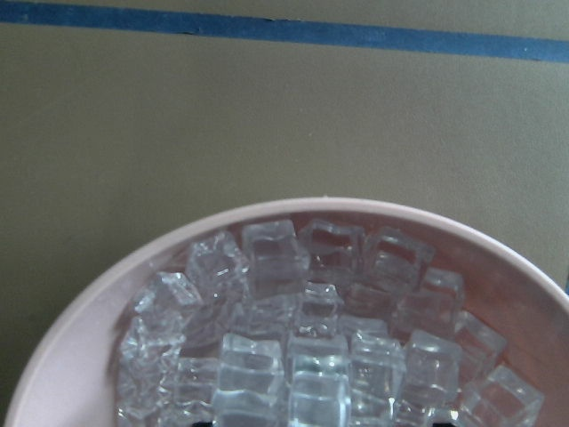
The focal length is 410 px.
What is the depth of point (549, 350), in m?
0.143
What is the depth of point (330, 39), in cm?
19.8
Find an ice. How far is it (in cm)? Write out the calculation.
Location: (279, 260)
Edges: (271, 223), (283, 293)
Span in the image = sqrt((283 - 271)^2 + (293 - 223)^2) = 71 px
Real span ≈ 2.9 cm
Distance from the camera = focal length * real span / span in the image = 410 * 2.9 / 71 = 16.7 cm
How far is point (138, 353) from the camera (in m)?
0.170
